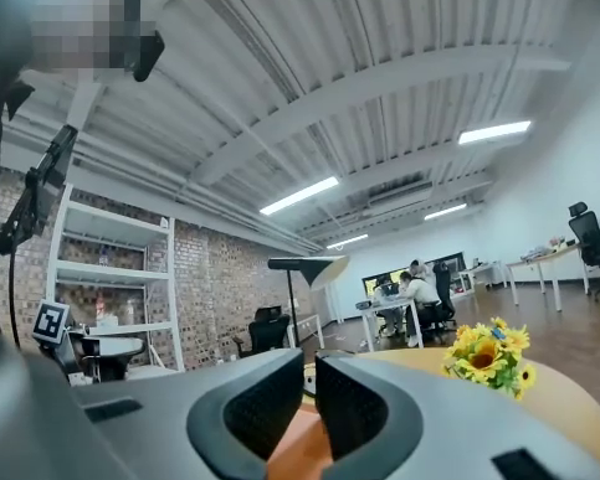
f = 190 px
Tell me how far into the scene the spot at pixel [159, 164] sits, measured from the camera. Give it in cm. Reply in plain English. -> That's 206 centimeters.
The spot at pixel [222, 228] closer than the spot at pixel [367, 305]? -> nope
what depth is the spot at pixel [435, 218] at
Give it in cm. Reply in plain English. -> I'd estimate 433 centimeters.
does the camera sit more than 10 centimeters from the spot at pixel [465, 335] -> yep
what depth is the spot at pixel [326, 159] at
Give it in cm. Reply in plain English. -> About 266 centimeters from the camera.
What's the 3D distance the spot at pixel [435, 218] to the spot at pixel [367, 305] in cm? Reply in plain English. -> About 366 centimeters.
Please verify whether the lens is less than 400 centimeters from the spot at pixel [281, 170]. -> yep
